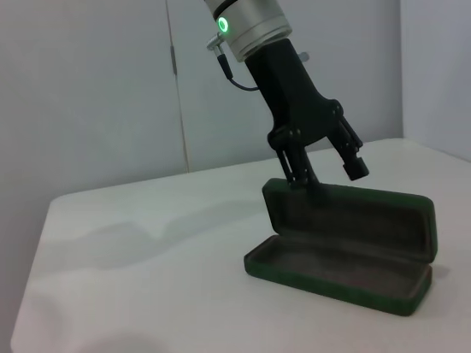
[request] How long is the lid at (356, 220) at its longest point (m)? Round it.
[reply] close to 0.16 m
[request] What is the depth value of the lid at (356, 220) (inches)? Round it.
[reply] Estimated at 20 in.
